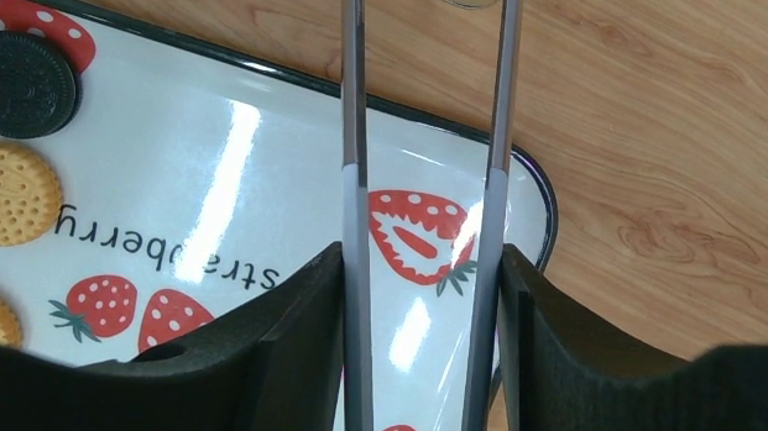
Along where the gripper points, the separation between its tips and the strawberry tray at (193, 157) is 9 centimeters.
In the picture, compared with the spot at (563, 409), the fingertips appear higher.
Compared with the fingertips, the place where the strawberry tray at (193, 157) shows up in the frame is higher.
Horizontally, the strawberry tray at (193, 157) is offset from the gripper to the left.
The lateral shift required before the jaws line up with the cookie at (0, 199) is 20 centimeters left.
